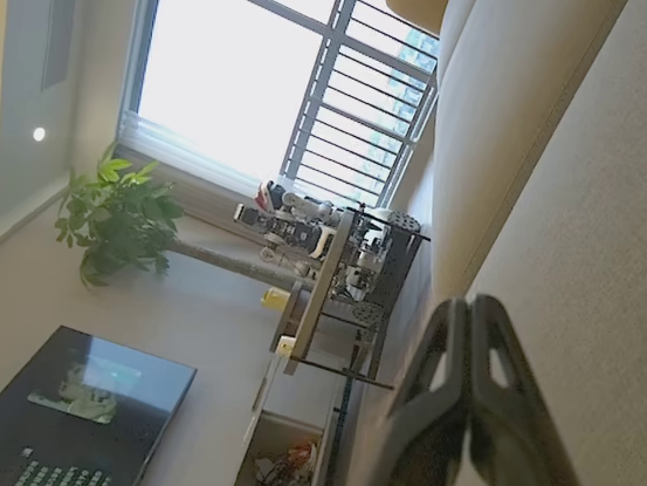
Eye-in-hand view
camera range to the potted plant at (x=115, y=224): 3.90 m
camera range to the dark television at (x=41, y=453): 2.84 m
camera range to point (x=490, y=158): 0.73 m
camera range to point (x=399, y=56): 4.19 m
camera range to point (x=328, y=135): 4.60 m
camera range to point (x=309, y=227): 3.43 m
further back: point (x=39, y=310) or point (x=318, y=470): point (x=39, y=310)
